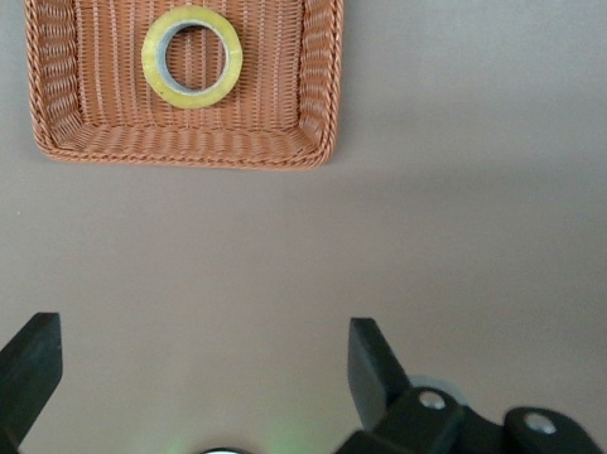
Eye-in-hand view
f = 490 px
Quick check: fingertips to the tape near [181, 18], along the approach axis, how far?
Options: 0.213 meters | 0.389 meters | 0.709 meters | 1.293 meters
0.389 meters
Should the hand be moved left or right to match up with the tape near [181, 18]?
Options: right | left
left
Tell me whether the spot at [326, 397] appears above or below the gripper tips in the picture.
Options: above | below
below
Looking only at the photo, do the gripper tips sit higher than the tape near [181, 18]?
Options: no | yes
no
